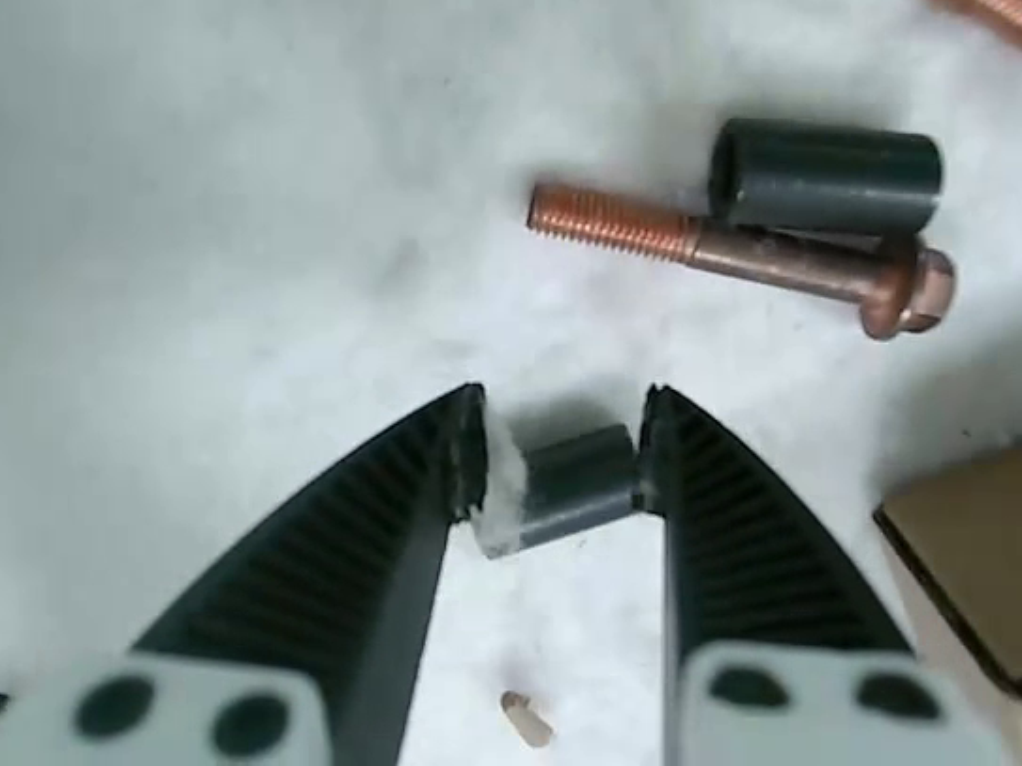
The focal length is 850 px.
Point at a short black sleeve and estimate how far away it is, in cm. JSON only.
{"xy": [567, 486], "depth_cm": 15.6}
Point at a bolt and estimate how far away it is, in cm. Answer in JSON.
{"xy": [727, 249], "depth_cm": 14.1}
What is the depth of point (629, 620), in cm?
17.6
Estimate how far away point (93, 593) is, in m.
0.170
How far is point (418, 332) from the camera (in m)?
0.153
